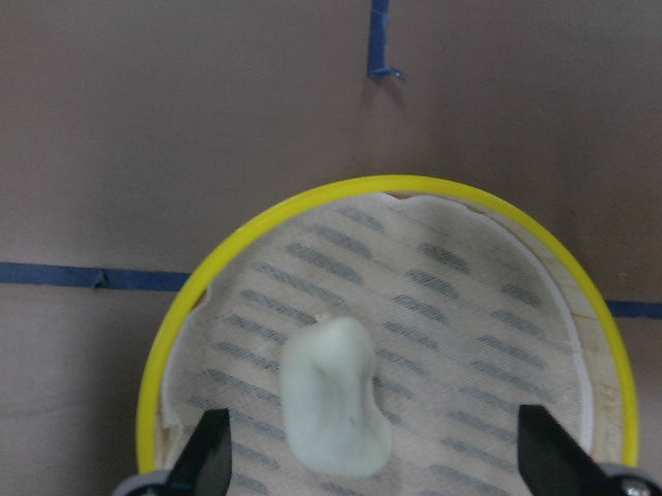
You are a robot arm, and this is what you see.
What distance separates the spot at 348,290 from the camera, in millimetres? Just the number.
230
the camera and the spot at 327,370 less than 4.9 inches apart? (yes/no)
No.
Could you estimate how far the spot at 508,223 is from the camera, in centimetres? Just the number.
22.6
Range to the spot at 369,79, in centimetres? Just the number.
26.6
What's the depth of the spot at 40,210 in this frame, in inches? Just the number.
9.5
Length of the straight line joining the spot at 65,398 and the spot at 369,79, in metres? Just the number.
0.231
